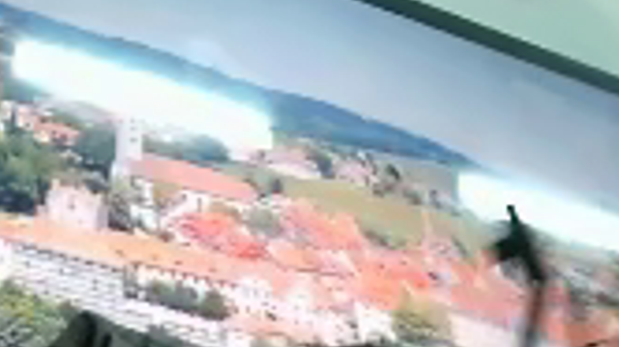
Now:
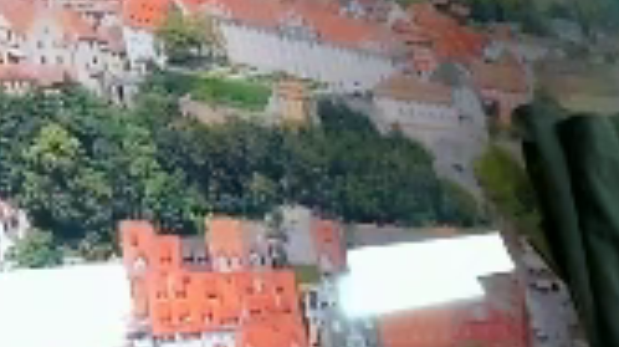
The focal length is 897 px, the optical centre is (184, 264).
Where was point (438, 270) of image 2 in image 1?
out of view
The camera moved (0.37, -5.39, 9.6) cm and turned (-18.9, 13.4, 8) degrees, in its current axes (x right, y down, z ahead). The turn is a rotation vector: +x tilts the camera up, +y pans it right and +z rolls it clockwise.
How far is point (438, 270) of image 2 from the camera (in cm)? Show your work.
In image 1: out of view, so can't triangulate
Estimated depth ≈ 74.3 cm
